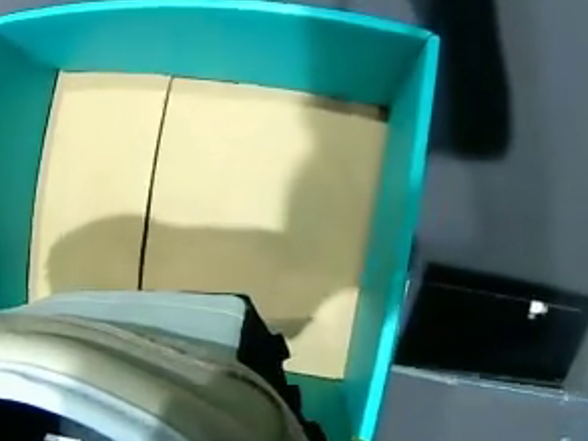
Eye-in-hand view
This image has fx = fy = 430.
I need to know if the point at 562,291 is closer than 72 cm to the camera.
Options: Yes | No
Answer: Yes
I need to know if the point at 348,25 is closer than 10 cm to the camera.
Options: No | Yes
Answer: No
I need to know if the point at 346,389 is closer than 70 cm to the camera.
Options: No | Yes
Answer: Yes
